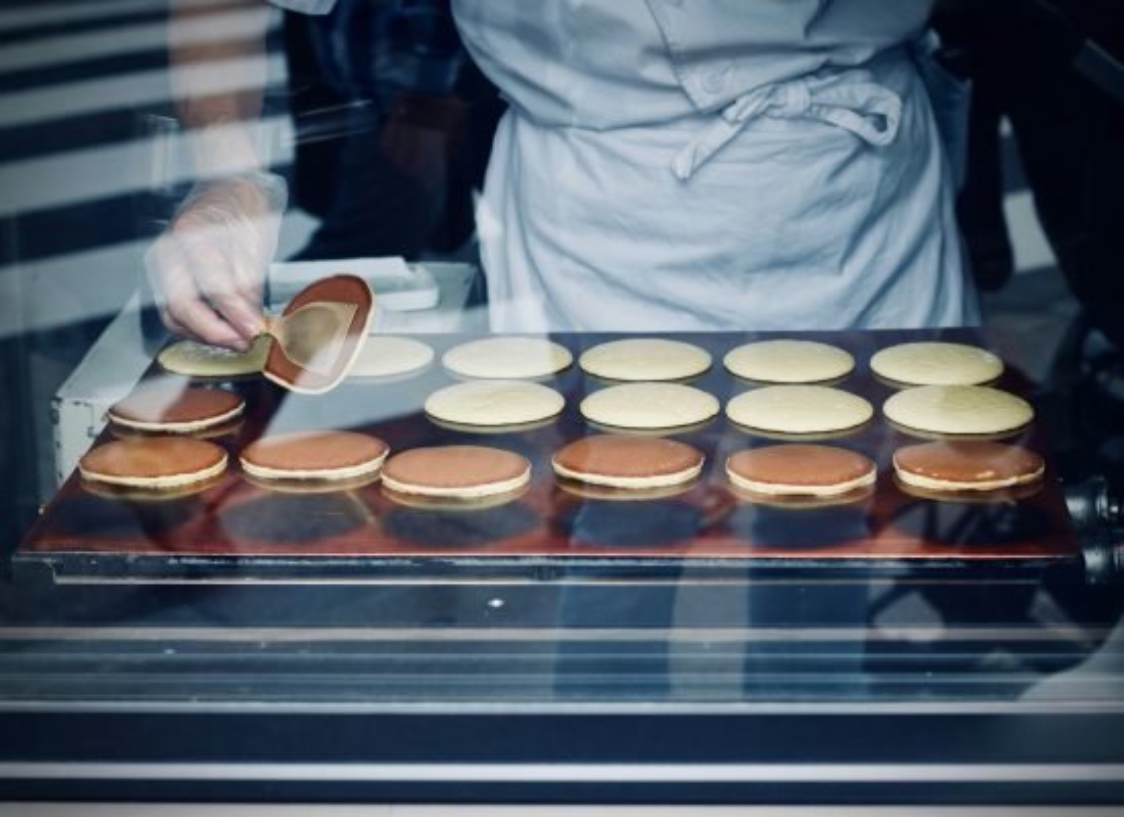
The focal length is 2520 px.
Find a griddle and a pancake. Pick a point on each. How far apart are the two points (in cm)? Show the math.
Griddle: pixel (548, 509), depth ≈ 165.6 cm
Pancake: pixel (154, 462), depth ≈ 171.4 cm
Difference in the image plane ≈ 27.1 cm
Depth difference = 171.4 - 165.6 = 5.8 cm
Distance = √(difference in the image plane² + depth difference²) = √(27.1² + 5.8²) = 27.7 cm
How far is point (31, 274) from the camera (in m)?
2.127
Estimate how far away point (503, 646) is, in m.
1.534
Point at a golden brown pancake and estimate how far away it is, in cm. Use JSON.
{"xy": [315, 456], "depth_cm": 172.2}
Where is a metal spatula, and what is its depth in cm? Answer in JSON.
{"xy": [313, 333], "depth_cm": 181.1}
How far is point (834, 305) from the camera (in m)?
1.992
